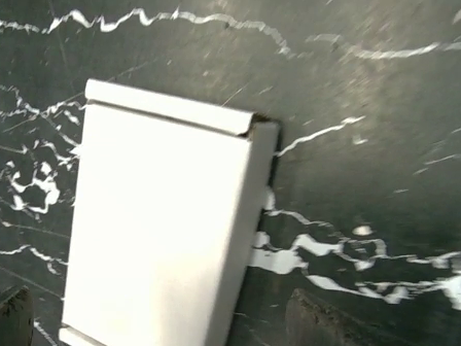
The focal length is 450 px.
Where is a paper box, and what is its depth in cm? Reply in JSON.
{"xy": [165, 237], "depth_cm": 19.0}
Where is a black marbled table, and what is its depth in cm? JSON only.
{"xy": [437, 144], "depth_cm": 15.6}
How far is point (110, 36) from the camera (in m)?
0.218
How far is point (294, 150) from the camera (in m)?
0.183
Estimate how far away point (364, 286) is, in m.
0.179
